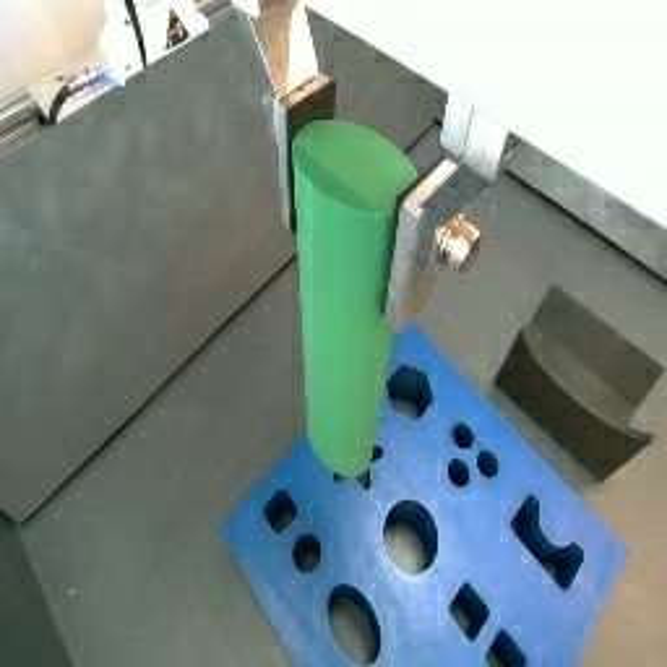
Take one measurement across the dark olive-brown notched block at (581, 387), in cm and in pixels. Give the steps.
Physical span ~ 11.5 cm
Endpoints: (547, 431), (621, 337)
Apparent span = sqrt((621 - 547)**2 + (431 - 337)**2) = 120 px
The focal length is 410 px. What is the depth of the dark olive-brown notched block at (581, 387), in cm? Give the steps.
Depth = focal length * physical span / apparent span = 410 * 11.5 / 120 = 39.3 cm
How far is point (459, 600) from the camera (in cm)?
32.7
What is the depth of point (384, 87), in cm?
56.9
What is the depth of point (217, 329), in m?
0.460
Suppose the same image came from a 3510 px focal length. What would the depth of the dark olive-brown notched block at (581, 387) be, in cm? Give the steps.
Depth = focal length * physical span / apparent span = 3510 * 11.5 / 120 = 336.4 cm
